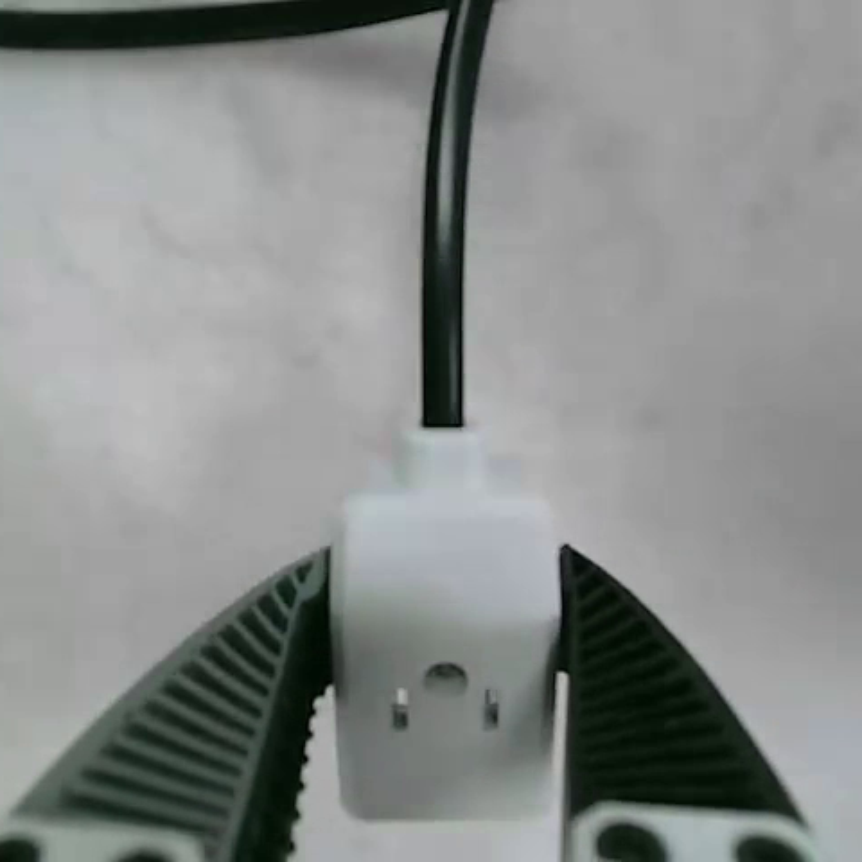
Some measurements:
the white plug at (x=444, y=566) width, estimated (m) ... 0.030
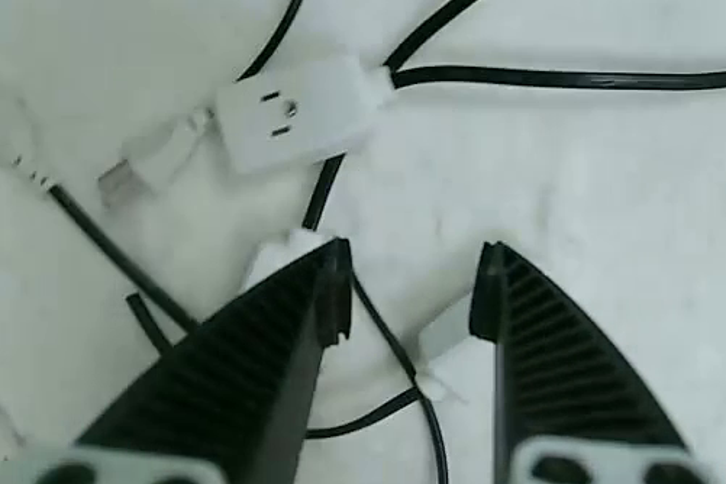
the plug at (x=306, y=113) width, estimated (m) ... 0.032
